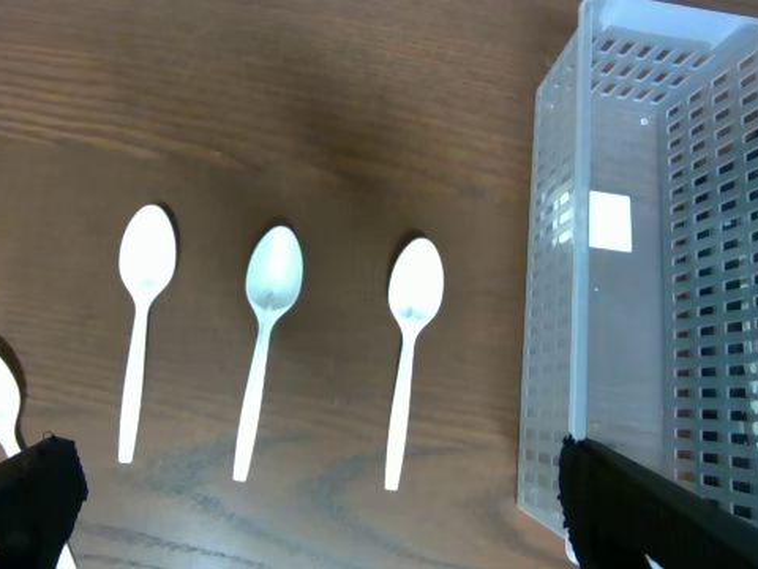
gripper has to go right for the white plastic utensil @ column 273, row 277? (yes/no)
no

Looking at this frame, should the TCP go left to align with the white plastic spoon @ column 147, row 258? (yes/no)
yes

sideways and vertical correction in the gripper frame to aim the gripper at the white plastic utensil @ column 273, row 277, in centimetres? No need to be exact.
3 centimetres to the left, 8 centimetres down

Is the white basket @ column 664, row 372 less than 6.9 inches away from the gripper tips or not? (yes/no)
no

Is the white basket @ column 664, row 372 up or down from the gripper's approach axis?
down

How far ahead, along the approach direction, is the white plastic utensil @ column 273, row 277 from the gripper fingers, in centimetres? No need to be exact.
24 centimetres

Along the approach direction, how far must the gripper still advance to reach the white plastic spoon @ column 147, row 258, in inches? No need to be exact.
10 inches

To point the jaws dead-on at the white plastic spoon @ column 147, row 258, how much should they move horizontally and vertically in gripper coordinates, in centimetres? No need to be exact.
11 centimetres to the left, 6 centimetres down

